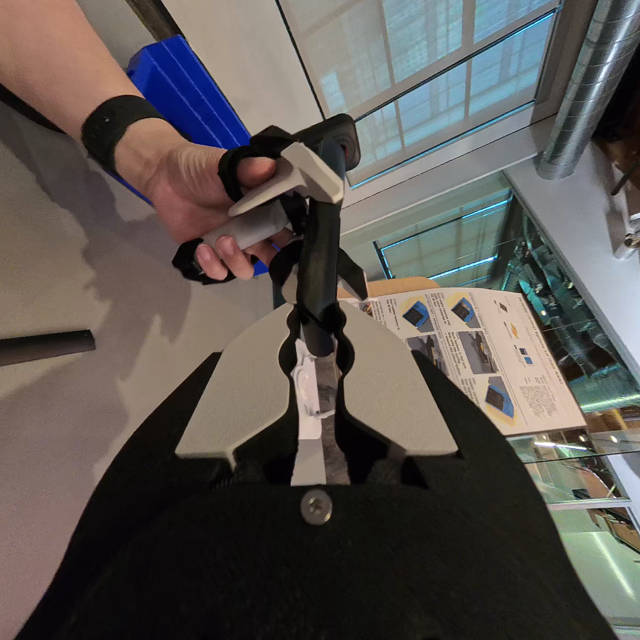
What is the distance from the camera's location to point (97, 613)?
0.04m

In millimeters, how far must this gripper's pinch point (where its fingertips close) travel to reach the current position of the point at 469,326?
473

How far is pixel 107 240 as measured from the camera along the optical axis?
0.960 ft

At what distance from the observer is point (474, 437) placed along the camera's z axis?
2.63 inches

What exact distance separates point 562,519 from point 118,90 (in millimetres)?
5549

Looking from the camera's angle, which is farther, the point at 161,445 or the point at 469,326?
the point at 469,326

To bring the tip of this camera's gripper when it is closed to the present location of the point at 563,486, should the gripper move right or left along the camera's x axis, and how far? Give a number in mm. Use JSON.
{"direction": "right", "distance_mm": 3326}

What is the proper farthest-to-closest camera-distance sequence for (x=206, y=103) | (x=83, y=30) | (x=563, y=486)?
(x=563, y=486) → (x=206, y=103) → (x=83, y=30)

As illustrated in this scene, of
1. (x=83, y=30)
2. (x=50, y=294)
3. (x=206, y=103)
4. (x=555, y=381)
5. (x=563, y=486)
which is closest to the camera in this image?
(x=83, y=30)

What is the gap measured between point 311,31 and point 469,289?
2741mm

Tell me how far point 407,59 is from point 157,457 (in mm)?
3377

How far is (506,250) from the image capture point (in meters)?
4.78

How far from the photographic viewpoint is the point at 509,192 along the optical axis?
12.563 ft

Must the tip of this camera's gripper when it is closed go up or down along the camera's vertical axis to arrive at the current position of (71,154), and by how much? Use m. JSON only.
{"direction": "up", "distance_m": 0.168}

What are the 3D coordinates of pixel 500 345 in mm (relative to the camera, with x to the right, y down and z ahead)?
(343, 48, 511)

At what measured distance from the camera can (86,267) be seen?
26.4 centimetres

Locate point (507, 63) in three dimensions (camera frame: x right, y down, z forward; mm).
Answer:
(1737, -2381, 2493)

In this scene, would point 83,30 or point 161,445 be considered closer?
point 161,445

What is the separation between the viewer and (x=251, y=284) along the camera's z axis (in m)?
0.54

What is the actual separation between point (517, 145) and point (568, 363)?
3106 mm

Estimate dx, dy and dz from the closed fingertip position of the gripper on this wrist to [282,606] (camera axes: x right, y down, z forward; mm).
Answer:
(-4, 48, -106)

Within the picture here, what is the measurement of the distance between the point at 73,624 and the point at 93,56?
1.005 feet

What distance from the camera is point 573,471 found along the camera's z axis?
358.3cm

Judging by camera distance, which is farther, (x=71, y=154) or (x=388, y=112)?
(x=388, y=112)

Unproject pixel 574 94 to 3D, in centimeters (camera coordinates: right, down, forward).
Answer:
(201.8, -179.0, 212.9)

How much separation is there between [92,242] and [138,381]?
0.494 feet

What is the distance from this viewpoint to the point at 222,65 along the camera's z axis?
7.155 ft
